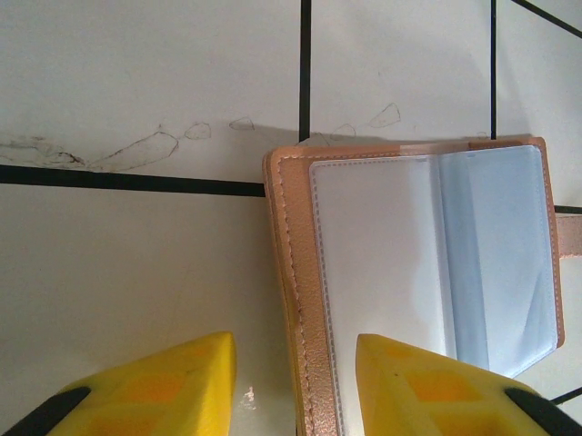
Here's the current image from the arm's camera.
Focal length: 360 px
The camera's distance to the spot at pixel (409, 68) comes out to 13.6 centimetres.
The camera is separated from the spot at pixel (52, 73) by 8.1 centimetres.
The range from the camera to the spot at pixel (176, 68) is 9.4 centimetres.
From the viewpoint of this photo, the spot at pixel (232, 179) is 10.1 centimetres away.
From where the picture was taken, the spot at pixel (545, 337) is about 16.4 centimetres away.
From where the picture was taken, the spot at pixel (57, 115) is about 8.1 centimetres away.
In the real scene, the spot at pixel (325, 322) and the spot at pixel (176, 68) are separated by 8.1 centimetres, point to point.
